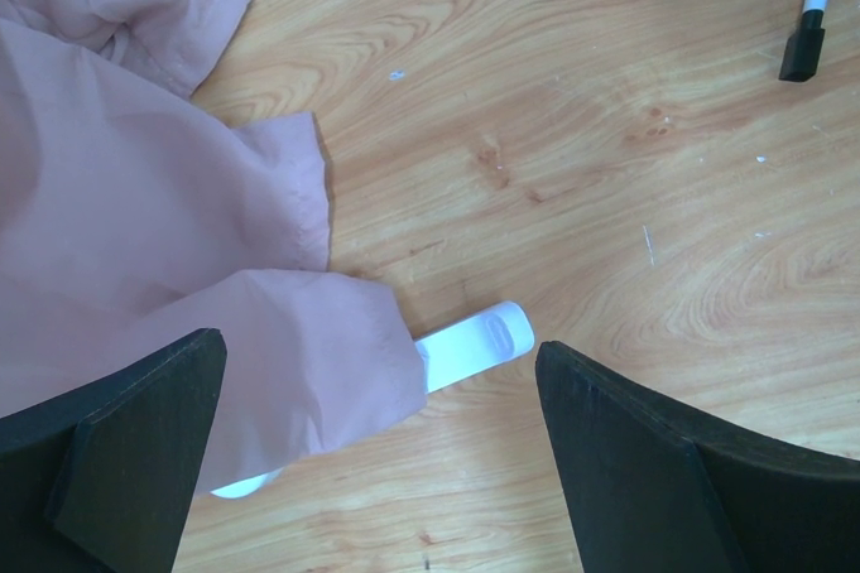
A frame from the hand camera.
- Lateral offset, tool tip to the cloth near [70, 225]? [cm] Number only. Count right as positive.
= -16.8
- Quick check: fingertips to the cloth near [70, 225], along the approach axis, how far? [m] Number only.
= 0.123
